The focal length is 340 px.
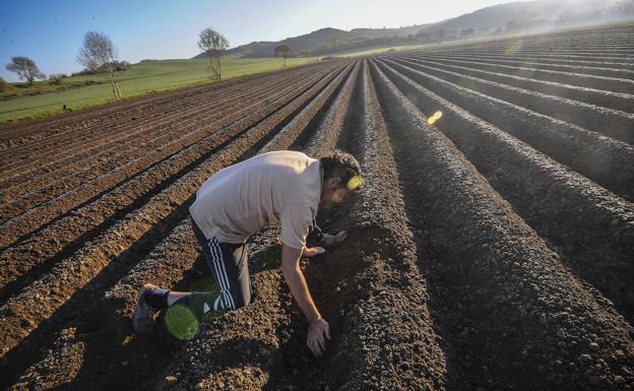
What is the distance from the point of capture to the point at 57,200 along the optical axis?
20.3ft

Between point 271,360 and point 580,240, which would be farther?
point 580,240

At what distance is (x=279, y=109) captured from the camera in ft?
48.5

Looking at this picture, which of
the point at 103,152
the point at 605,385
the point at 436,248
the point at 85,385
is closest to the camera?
the point at 605,385

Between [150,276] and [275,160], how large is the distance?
251 centimetres

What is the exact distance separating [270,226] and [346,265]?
1507mm

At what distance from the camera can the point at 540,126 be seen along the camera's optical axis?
24.0 feet

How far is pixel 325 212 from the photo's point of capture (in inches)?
222

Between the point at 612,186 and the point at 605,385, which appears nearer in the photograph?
the point at 605,385

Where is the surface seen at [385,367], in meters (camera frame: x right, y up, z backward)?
(0.51, -1.28, -2.55)

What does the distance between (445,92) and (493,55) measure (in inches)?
779

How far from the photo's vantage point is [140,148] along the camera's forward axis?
9.77 metres

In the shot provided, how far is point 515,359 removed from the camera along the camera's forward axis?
8.66ft

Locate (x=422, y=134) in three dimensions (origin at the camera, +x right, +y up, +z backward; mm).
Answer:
(2538, 1471, -8250)

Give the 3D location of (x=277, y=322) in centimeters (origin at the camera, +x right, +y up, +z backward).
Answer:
(-36, -118, -318)

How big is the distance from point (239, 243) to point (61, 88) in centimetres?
5071

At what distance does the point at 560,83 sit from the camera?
12.0 meters

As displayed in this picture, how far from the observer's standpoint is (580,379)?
2346 mm

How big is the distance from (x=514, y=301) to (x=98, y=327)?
3.96 metres

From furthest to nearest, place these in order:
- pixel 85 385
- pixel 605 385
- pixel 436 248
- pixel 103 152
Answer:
pixel 103 152 > pixel 436 248 > pixel 85 385 > pixel 605 385

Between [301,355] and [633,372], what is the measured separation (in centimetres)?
236

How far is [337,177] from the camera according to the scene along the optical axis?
2.29 metres

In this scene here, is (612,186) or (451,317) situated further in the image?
(612,186)
